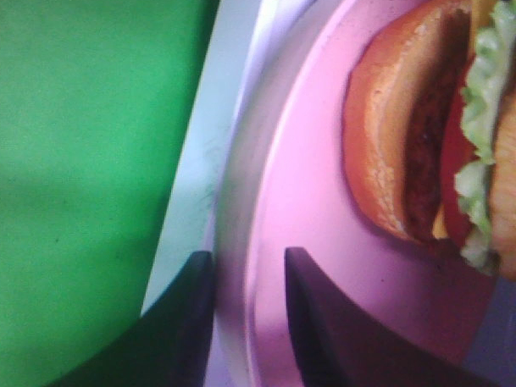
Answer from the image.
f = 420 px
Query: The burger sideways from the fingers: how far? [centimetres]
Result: Right: 6.6 centimetres.
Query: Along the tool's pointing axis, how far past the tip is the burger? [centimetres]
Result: 6.2 centimetres.
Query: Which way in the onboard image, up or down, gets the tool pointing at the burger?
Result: Up.
